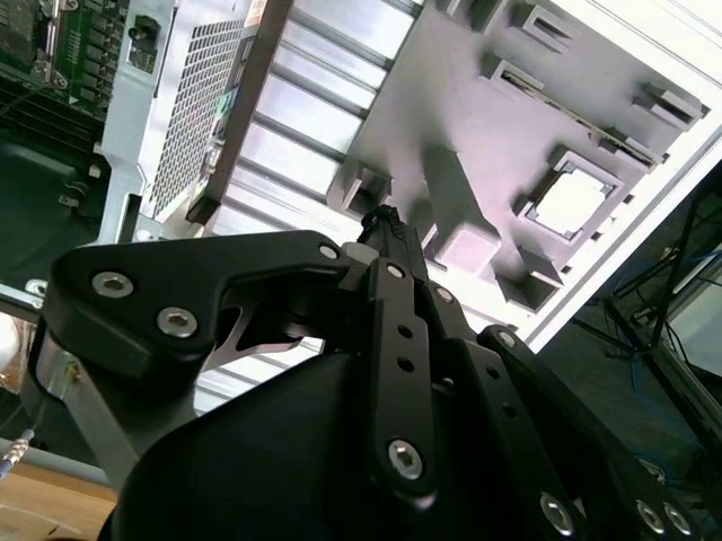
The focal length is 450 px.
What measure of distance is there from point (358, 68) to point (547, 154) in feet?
0.531

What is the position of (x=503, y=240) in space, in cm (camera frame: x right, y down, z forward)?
(12.7, -2.3, 39.3)

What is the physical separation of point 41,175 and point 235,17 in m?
0.211

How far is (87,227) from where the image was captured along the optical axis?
1.021ft

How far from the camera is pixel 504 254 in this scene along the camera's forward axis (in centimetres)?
40.1

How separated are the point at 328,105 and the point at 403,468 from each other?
320mm

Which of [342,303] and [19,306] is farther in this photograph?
[19,306]

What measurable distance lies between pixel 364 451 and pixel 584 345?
1.666 meters

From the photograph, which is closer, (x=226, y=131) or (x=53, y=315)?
(x=53, y=315)

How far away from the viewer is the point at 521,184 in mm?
365

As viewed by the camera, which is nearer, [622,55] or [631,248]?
[622,55]

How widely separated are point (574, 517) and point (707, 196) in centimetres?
149.0

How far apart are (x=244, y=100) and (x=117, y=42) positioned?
92 millimetres

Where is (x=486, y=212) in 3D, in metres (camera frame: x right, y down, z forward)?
(0.108, -0.046, 0.379)

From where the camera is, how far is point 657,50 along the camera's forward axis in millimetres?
313

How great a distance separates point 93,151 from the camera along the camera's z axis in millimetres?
346

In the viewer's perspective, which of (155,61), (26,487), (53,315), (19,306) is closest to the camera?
(53,315)

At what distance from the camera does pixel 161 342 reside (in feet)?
0.230

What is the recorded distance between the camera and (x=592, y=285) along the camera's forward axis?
0.422 metres

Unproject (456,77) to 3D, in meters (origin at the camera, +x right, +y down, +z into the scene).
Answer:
(0.070, -0.138, 0.324)

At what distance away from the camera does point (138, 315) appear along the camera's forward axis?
0.073 metres

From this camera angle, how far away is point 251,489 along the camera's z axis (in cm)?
5.8

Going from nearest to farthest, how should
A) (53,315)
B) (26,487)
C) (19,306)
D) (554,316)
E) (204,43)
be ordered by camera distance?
(53,315)
(204,43)
(19,306)
(554,316)
(26,487)
